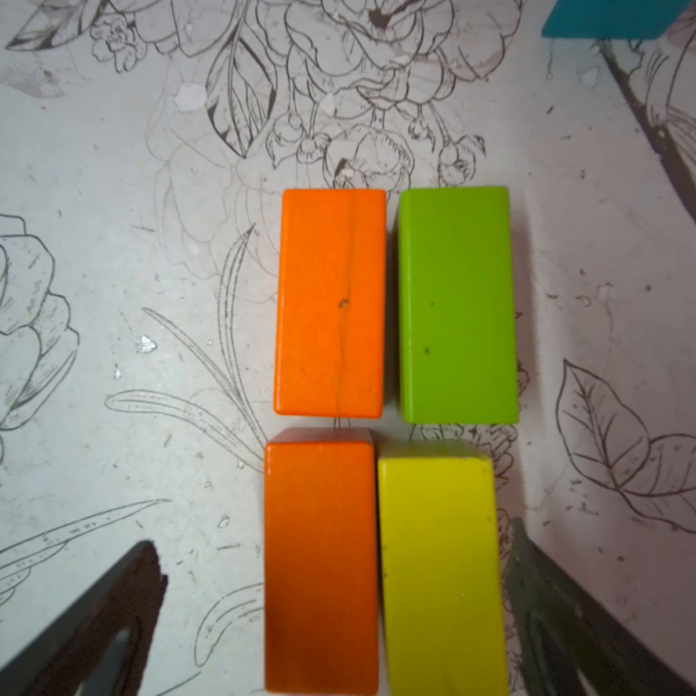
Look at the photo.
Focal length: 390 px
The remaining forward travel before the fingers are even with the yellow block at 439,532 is 7 mm.
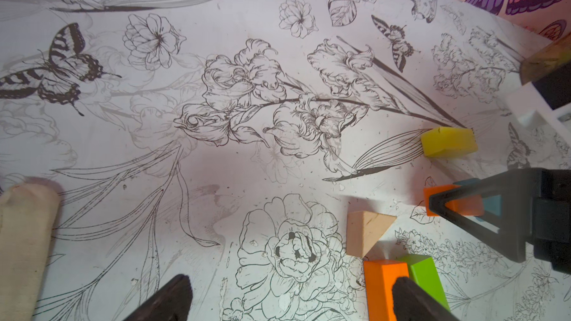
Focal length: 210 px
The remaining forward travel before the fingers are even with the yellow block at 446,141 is 189 mm.
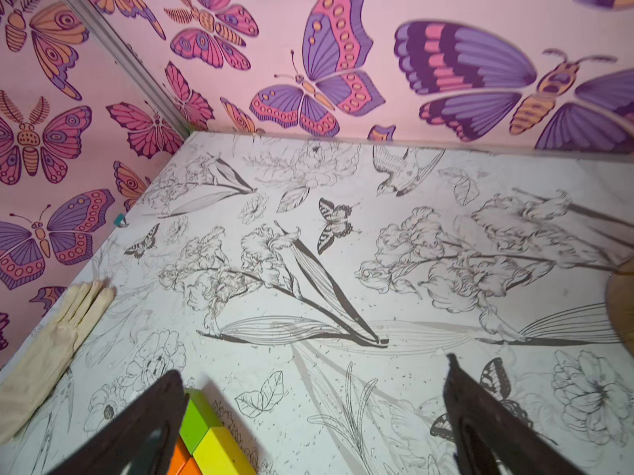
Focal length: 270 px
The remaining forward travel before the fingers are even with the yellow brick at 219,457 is 85 mm.
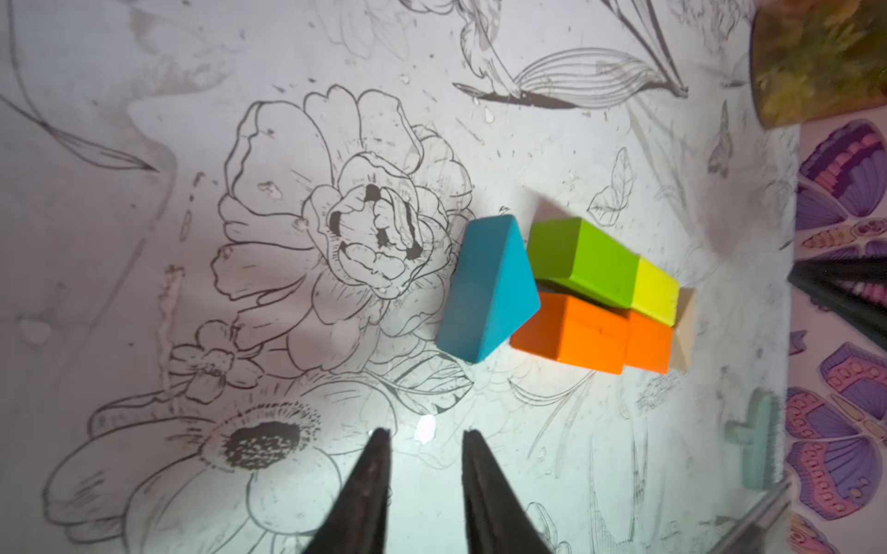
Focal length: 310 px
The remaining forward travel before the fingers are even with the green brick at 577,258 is 74 mm.
